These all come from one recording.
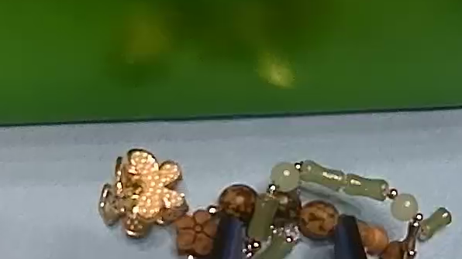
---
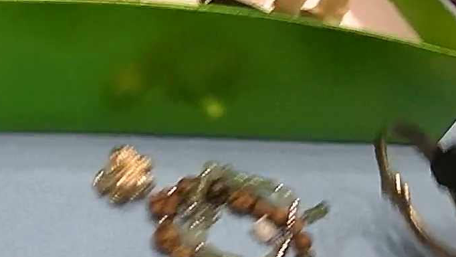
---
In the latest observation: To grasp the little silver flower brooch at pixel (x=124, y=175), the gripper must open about 2.1 cm.
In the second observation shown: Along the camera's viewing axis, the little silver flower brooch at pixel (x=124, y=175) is 16.7 cm out.
